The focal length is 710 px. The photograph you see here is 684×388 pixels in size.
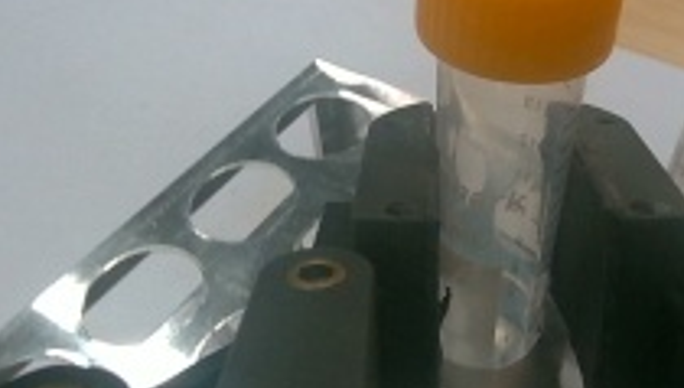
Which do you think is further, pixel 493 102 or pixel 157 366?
pixel 157 366

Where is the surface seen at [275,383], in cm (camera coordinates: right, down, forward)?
(-0.5, 1.5, 6.0)

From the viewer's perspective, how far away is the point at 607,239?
0.07 m

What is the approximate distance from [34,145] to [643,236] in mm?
230

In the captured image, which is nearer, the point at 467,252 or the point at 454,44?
the point at 454,44

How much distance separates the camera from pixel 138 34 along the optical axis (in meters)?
0.30

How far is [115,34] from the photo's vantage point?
0.976 ft

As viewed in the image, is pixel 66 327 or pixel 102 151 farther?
pixel 102 151

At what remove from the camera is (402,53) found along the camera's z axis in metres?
0.27

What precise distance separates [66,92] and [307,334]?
23.6 centimetres

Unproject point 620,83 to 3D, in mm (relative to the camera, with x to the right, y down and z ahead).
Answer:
(103, -41, 251)

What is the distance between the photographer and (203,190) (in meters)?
0.13

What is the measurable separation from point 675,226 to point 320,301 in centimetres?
3.8

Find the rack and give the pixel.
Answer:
[157,255]

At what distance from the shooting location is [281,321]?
68 millimetres

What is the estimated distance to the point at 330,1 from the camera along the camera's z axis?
0.30 meters

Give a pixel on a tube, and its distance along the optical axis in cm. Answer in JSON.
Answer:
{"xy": [509, 128], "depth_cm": 6.9}

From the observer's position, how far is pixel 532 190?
0.253ft

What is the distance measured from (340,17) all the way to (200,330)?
0.704ft
